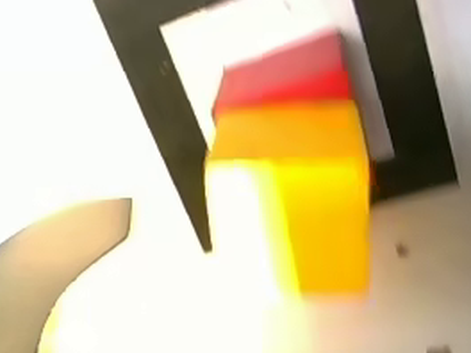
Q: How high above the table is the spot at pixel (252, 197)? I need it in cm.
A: 8.8
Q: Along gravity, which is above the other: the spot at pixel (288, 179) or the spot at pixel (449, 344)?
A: spot at pixel (288, 179)
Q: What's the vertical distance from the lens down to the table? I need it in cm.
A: 24.0
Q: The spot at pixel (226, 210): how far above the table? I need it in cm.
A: 8.7
